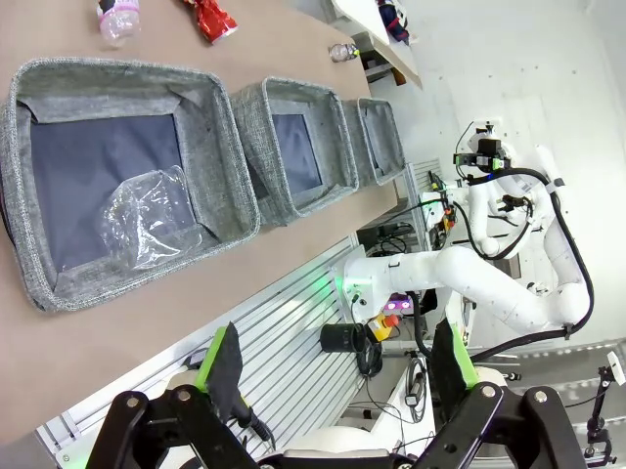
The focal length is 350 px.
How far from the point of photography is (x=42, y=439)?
1.058ft

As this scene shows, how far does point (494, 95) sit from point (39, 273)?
3.733m

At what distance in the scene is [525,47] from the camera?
2687 millimetres

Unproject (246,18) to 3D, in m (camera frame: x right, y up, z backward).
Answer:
(-0.139, 0.441, -0.602)

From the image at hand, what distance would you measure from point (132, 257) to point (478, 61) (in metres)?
3.661

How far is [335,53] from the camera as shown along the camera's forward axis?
897 millimetres

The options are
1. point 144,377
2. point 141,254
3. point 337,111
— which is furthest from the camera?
point 337,111

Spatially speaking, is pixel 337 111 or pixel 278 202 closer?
pixel 278 202

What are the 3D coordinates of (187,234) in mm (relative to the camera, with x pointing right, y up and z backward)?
(-167, 8, -437)

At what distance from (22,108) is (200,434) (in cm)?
35.9

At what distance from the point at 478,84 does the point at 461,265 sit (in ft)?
9.875

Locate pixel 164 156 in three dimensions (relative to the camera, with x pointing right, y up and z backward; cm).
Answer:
(-19.6, 10.7, -42.0)

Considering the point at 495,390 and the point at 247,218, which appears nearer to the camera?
the point at 495,390

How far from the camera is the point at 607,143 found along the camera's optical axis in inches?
100.05

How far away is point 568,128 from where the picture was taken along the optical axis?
2.734m

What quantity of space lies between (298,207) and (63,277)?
0.436 meters

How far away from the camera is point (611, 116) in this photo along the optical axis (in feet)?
7.971

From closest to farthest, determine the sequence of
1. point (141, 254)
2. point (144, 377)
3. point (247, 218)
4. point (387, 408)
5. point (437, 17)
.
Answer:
point (141, 254)
point (247, 218)
point (144, 377)
point (387, 408)
point (437, 17)

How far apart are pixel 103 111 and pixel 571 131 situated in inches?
147.04

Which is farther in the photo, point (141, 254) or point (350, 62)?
point (350, 62)

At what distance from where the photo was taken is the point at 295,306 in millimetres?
864

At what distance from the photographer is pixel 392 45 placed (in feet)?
6.986

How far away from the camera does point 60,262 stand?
0.948ft
